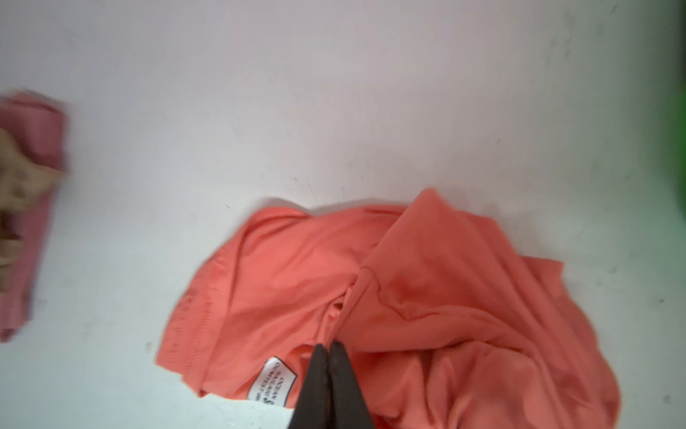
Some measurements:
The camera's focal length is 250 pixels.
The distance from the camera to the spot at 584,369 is 7.6 inches.
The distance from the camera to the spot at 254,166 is 9.4 inches.
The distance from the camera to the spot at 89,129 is 9.6 inches.
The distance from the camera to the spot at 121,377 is 9.0 inches.
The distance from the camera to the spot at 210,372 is 8.5 inches.
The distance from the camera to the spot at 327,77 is 9.5 inches.
